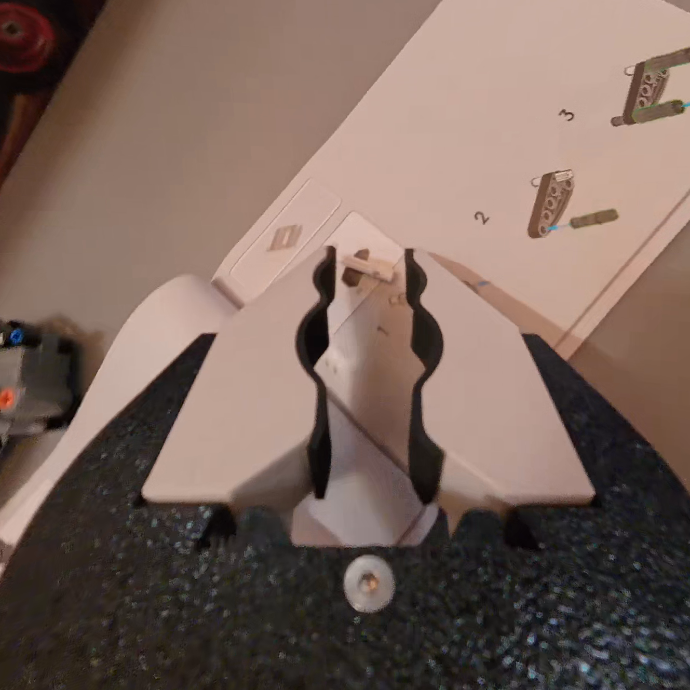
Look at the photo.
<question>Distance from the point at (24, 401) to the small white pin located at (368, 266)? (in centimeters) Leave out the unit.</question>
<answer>13.9</answer>
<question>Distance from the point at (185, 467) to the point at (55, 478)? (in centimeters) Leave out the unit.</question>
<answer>16.7</answer>
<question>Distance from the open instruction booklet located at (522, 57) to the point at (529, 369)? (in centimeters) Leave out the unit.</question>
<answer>13.7</answer>
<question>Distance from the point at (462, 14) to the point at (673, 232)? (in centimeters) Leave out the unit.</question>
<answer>11.9</answer>
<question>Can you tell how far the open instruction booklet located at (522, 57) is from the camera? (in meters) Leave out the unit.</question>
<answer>0.147</answer>
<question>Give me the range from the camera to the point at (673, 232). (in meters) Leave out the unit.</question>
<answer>0.134</answer>
